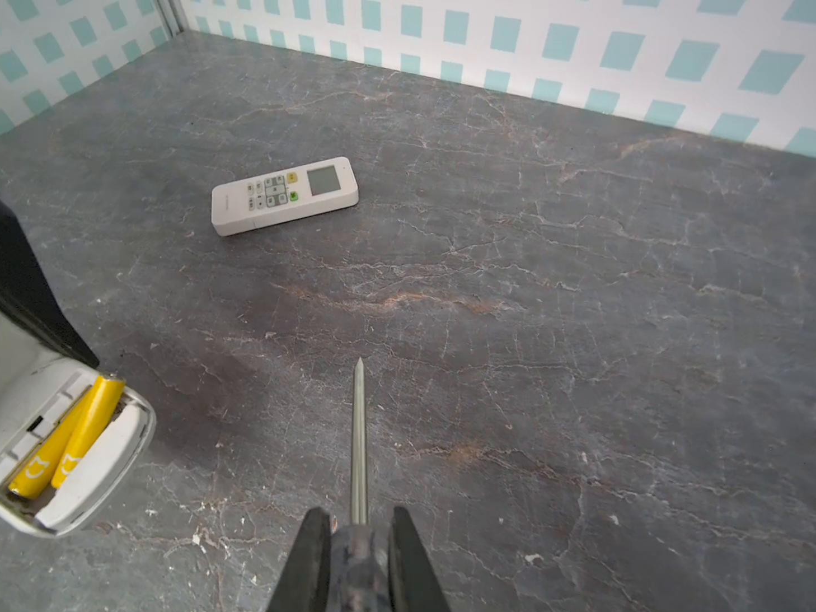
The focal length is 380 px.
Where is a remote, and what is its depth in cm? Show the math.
Position in the image: (289, 194)
Endpoints: (211, 213), (355, 179)
Apparent size = sqrt((355 - 211)^2 + (213 - 179)^2) = 148 px
Real size ≈ 13.0 cm
Distance = focal length * real size / apparent size = 380 * 13.0 / 148 = 33.4 cm
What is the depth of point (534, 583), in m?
0.181
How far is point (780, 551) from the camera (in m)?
0.179
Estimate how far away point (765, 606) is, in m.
0.169
